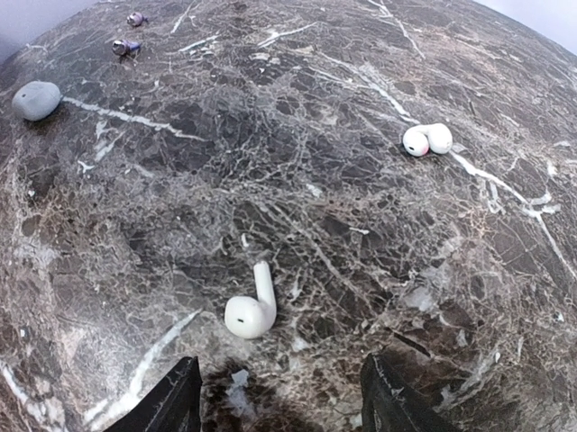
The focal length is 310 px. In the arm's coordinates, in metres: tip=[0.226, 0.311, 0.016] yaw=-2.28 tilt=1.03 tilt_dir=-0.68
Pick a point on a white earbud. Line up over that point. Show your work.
White earbud: at (249, 317)
Where the gripper would land: (282, 375)
Offset right in the image ≈ -0.011 m
Offset up in the image ≈ 0.020 m
Image right, in the arm's axes = (cos(yaw), sin(yaw)) = (cos(-2.28), sin(-2.28)) = (-0.651, -0.759)
Image up, in the arm's axes = (-sin(yaw), cos(yaw)) = (0.759, -0.651)
Move = offset right × image right + offset up × image up = -0.011 × (-0.651, -0.759) + 0.020 × (0.759, -0.651) = (0.022, -0.005) m
Goal = tip + move = (0.226, 0.311) + (0.022, -0.005) = (0.248, 0.306) m
Length of the move = √(0.022² + (-0.005)²) = 0.023 m
Lined up to begin with (within 0.02 m)? 0.023 ≥ 0.02, so no
